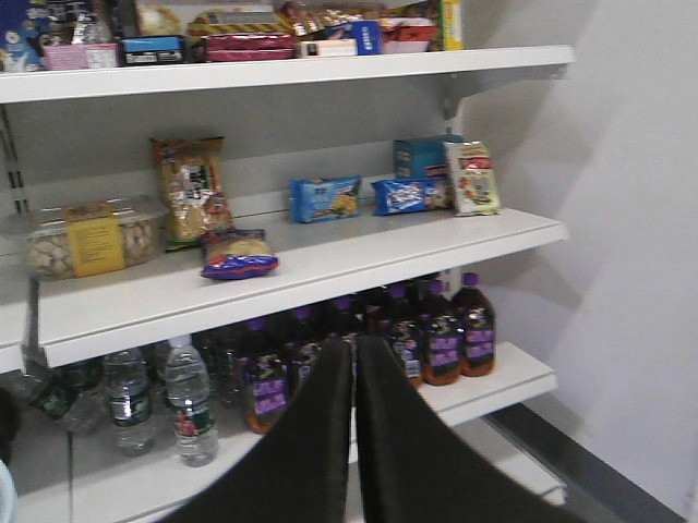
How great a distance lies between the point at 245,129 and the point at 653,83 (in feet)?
2.50

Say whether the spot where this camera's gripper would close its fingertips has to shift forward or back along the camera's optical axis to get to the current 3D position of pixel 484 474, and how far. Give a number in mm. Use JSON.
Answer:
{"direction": "back", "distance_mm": 50}

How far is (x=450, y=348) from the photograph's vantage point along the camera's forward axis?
3.363 feet

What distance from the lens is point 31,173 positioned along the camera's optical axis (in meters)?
0.92

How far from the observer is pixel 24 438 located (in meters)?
0.94

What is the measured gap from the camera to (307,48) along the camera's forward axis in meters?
0.76

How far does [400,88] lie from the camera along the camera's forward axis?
1.19m

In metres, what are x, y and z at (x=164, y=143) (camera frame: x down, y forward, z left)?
(-0.183, 0.971, 0.331)

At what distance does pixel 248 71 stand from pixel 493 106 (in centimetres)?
85.1

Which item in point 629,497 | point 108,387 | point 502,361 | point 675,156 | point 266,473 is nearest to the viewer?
point 266,473

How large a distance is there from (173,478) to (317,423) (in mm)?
875

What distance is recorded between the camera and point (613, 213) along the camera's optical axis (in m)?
1.11

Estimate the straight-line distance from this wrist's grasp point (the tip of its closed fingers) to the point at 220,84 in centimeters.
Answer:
61.5

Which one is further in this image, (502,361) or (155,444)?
(502,361)

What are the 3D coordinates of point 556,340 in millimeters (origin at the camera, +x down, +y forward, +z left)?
(237, 1330, -513)

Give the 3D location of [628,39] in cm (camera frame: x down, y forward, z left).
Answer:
(-38.3, 100.9, -52.3)

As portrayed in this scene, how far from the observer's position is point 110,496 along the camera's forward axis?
2.668 ft

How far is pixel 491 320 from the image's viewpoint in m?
1.05

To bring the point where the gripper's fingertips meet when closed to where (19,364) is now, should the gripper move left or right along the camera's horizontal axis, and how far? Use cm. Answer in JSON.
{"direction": "left", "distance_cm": 39.6}

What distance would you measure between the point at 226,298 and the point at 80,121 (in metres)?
0.44

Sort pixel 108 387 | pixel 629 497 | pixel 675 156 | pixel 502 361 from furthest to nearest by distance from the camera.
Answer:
pixel 629 497 > pixel 502 361 > pixel 675 156 > pixel 108 387

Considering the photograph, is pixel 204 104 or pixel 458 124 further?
pixel 458 124

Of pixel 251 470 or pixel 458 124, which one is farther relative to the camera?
pixel 458 124

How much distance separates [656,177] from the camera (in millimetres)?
1016

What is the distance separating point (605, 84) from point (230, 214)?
2.548 feet

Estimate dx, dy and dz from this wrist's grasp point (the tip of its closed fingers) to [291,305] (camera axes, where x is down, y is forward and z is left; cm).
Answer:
(5.9, 66.3, 8.2)

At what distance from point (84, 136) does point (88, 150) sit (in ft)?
0.08
